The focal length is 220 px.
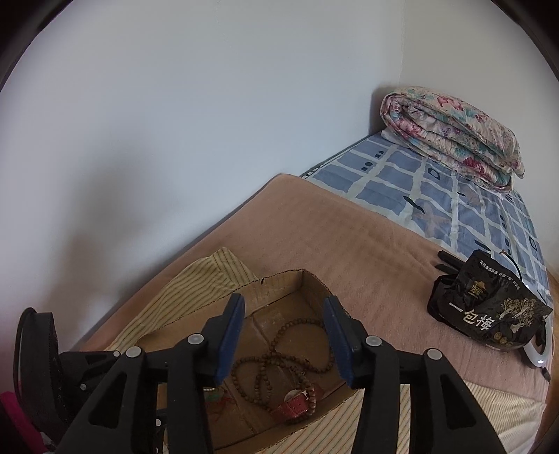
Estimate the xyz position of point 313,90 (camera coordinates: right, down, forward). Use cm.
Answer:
(8.6, -39.5, 45.0)

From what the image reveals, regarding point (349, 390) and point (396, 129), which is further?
point (396, 129)

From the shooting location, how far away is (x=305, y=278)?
28.6cm

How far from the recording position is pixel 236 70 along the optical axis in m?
0.277

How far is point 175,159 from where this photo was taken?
298 millimetres

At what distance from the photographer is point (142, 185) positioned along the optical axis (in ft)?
0.892

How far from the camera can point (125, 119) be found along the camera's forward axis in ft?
0.648

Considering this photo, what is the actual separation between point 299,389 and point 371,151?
2.699ft

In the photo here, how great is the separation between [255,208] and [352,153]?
1.609 feet

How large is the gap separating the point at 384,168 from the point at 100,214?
30.72 inches

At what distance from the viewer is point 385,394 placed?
48mm

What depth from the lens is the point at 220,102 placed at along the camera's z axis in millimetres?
300

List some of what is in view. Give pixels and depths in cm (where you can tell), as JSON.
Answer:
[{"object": "brown necklace", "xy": [279, 359]}, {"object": "box", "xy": [279, 279], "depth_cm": 27.9}]

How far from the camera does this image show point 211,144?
336 mm

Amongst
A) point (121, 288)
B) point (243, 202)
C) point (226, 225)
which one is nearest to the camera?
point (121, 288)

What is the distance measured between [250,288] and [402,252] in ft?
0.998

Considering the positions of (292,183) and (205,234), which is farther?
(292,183)

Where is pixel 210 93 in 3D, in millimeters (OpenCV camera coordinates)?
(-113, -244, 275)
